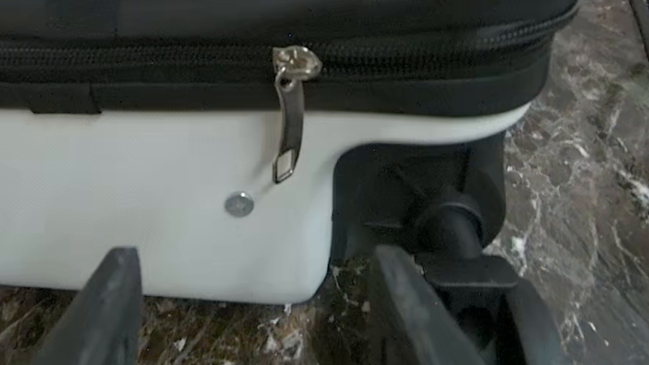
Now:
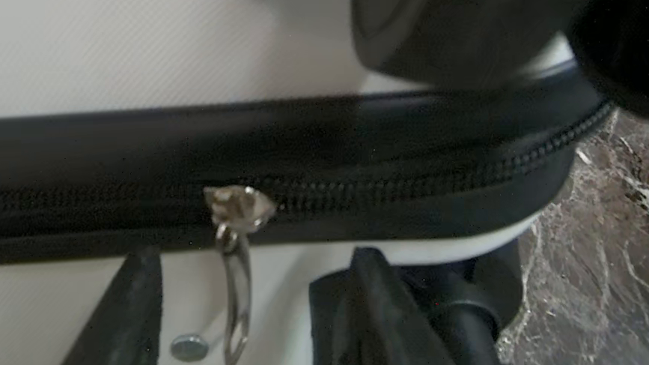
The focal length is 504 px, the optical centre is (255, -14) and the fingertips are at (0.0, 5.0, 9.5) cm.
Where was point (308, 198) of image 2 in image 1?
[344, 60]
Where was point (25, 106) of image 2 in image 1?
out of view
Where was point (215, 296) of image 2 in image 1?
[266, 150]
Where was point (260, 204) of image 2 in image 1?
[311, 61]
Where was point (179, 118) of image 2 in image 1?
out of view
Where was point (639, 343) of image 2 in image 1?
[620, 297]
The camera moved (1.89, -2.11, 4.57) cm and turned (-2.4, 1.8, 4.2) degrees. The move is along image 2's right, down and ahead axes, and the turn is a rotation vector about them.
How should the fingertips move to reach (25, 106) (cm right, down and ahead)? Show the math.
Same point in image 1: out of view, so can't triangulate
Depth by eye ≈ 10.2 cm
Right of the camera = (x - centre x) * depth / focal length = (25 - 255) * 10.2 / 504 = -4.7 cm
Down from the camera = (y - centre y) * depth / focal length = (106 - (-14)) * 10.2 / 504 = 2.4 cm
Offset = (right, down, depth) - fingertips = (-4.7, 2.4, 10.2) - (0.0, 5.0, 9.5) = (-4.7, -2.6, 0.7) cm
Between the fingers? no
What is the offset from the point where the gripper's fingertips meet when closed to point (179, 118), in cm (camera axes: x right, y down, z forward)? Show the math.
Same point in image 1: out of view, so can't triangulate
Depth by eye ≈ 9.7 cm
Right of the camera = (x - centre x) * depth / focal length = (179 - 255) * 9.7 / 504 = -1.5 cm
Down from the camera = (y - centre y) * depth / focal length = (118 - (-14)) * 9.7 / 504 = 2.5 cm
Offset = (right, down, depth) - fingertips = (-1.5, 2.5, 9.7) - (0.0, 5.0, 9.5) = (-1.5, -2.5, 0.2) cm
Between the fingers? no
